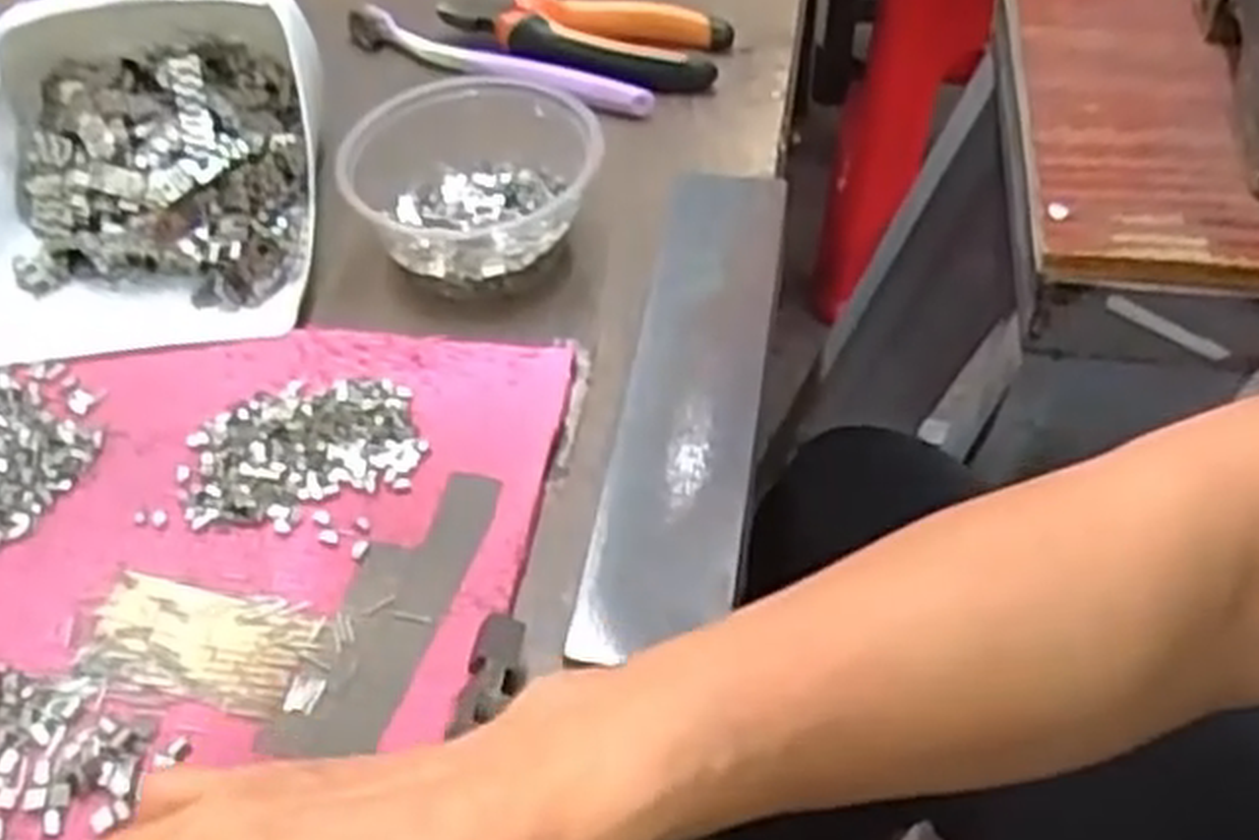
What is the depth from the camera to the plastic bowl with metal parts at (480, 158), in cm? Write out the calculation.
Edge pixels: (334, 165), (601, 165)
Real size parallel to the image plane ≈ 11.3 cm
Apparent size = 601 − 334 = 267 px
Focal length ≈ 1240 px
Distance = focal length × real size ÷ apparent size = 1240 × 11.3 ÷ 267 = 52.5 cm
